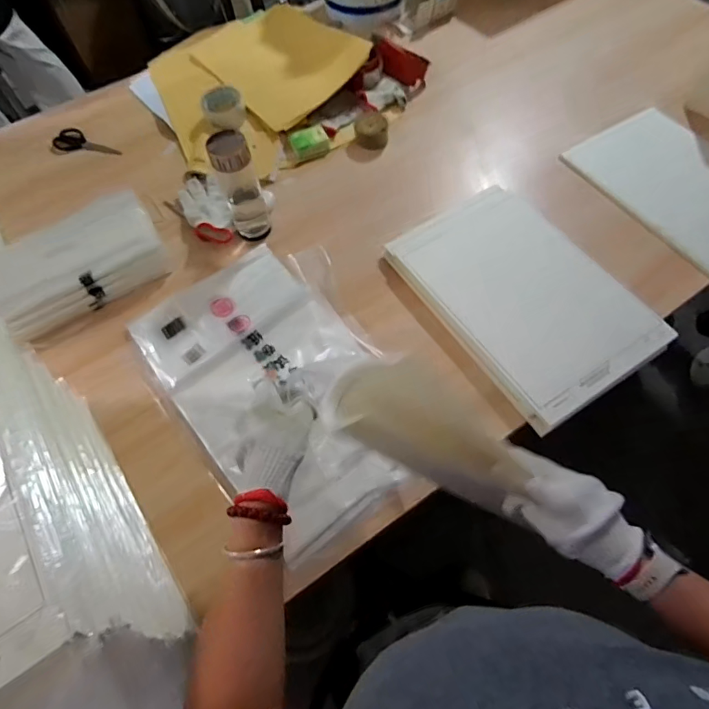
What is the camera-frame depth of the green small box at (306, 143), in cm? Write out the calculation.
Edges: (290, 149), (328, 137)
Real span parallel to the image plane ≈ 8.7 cm
Span in pixels = sqrt((328 - 290)^2 + (149 - 137)^2) = 40 px
Focal length ≈ 450 px
Depth = focal length * real span / span in pixels = 450 * 8.7 / 40 = 97.9 cm
